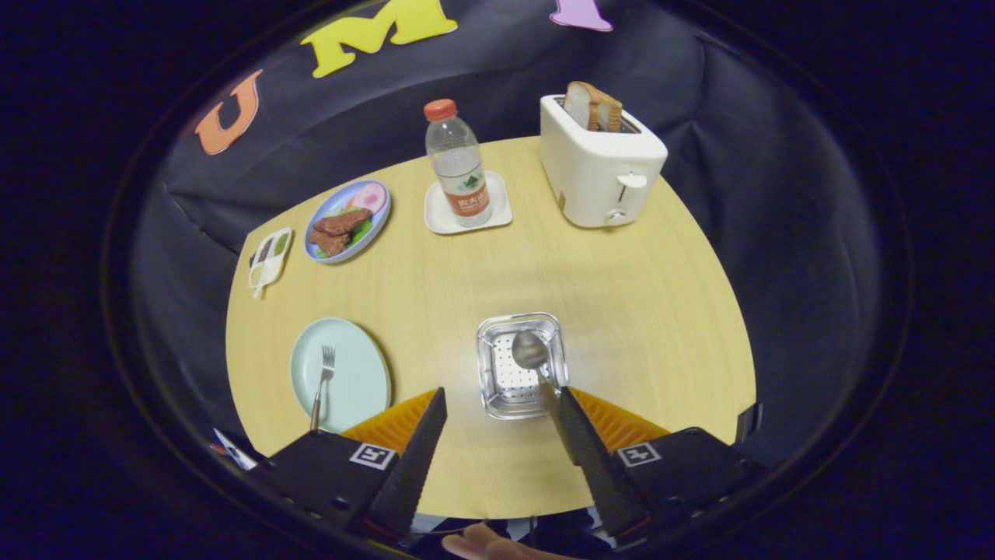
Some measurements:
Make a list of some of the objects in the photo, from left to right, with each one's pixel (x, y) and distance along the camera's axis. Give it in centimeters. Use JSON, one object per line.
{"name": "silver fork", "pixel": [328, 352], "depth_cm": 30.4}
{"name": "brown cooked meat", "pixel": [333, 246], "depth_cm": 35.8}
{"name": "blue plate", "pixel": [337, 201], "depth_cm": 42.6}
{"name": "brown cooked meat", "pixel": [344, 223], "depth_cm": 37.2}
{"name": "light green plate", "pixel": [359, 389], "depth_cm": 28.1}
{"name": "white square plate", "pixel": [439, 218], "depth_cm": 39.2}
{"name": "plastic bottle", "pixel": [452, 151], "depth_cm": 22.8}
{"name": "square metal tray", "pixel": [509, 390], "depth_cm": 27.2}
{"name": "metal spoon", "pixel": [528, 351], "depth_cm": 26.7}
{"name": "white toaster", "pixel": [596, 179], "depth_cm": 24.7}

